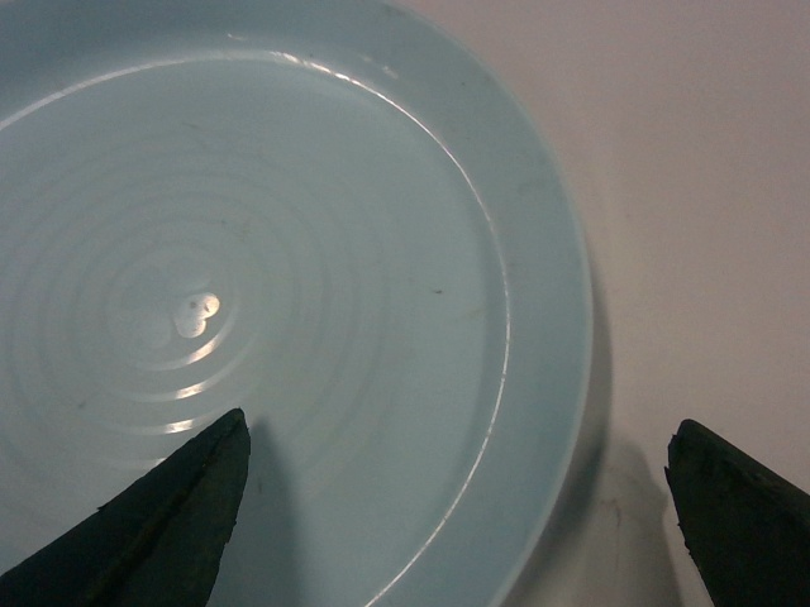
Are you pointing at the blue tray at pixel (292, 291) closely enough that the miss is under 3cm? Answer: No
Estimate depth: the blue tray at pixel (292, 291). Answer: About 12cm
